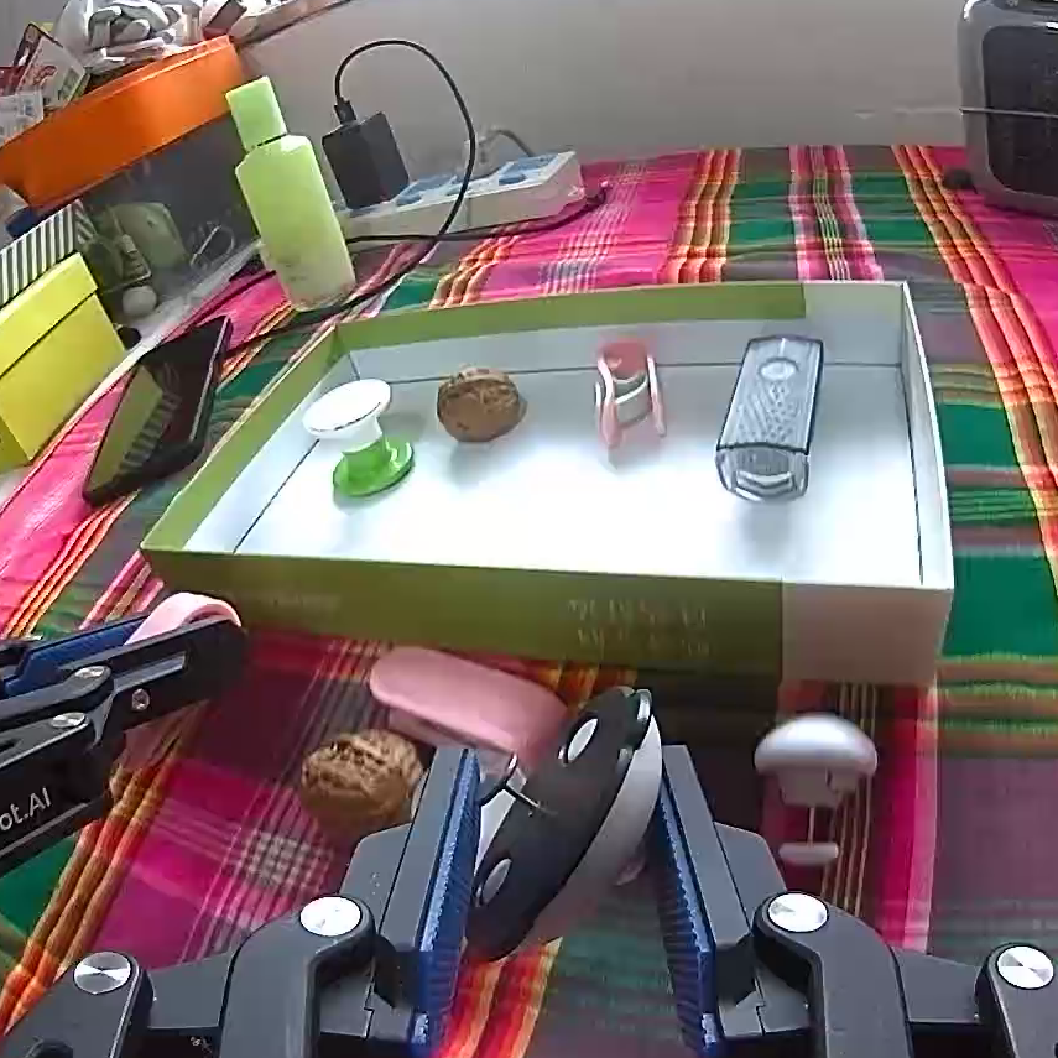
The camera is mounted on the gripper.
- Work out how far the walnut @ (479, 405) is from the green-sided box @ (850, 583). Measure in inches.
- ~6.4 inches
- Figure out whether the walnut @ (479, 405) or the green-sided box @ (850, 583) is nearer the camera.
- The green-sided box is in front.
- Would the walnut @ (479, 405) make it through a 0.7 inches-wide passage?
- Nope.
